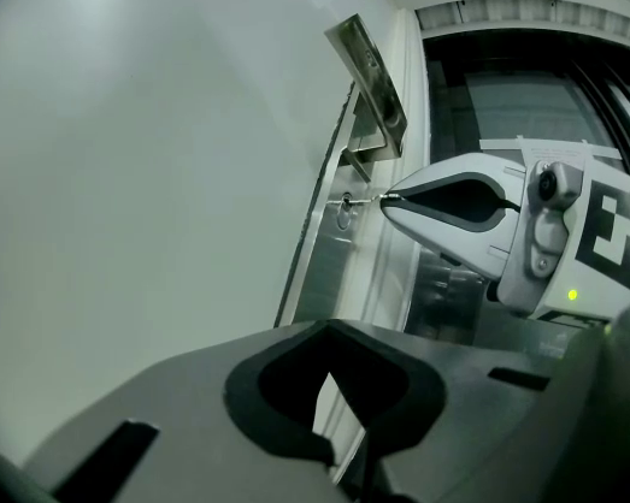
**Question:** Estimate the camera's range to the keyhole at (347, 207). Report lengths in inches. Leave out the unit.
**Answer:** 7.0

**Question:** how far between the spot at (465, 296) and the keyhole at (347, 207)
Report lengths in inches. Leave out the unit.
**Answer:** 20.3

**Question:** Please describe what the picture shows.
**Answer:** A robotic gripper holds a key at the lock of a pale door with a metal handle, while another gripper with dark-lined jaws appears in the foreground.

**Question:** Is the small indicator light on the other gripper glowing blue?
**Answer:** No, the small indicator light is glowing yellow-green.

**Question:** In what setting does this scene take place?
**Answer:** The scene takes place at a pale door fitted with a metal handle and lock.

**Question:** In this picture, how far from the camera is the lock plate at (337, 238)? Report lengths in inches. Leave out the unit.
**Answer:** 6.8

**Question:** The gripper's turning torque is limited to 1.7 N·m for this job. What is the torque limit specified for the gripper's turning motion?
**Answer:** The specified torque limit is 1.7 N·m.

